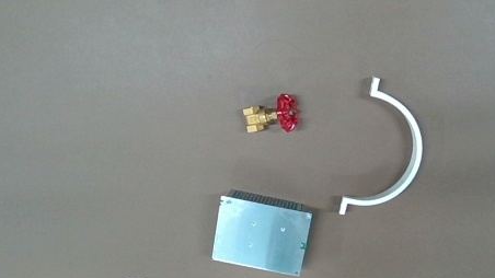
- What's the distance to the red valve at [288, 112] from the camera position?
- 56.7 cm
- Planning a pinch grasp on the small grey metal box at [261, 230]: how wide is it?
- 13.1 cm
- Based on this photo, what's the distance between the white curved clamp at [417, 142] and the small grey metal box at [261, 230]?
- 25.0 cm
